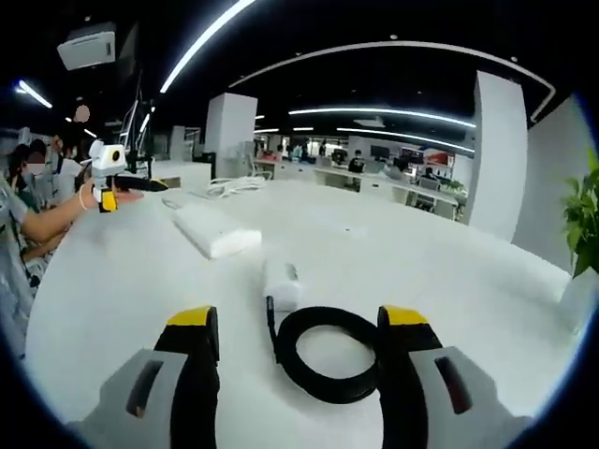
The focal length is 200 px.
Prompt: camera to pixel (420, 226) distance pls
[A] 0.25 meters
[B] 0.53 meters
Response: B

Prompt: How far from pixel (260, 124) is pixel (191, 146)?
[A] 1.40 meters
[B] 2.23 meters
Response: B

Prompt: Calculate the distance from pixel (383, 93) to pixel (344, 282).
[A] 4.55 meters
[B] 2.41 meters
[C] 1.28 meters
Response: A

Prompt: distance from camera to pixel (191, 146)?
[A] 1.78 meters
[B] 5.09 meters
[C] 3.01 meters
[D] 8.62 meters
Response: B

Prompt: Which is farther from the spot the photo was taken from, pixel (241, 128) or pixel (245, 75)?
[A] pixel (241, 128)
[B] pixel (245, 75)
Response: A

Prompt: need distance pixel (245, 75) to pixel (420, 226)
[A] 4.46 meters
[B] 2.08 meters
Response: A

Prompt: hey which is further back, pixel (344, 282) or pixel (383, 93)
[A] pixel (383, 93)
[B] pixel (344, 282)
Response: A

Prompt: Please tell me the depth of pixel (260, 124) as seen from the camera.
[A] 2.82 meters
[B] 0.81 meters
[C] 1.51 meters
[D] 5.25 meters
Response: D

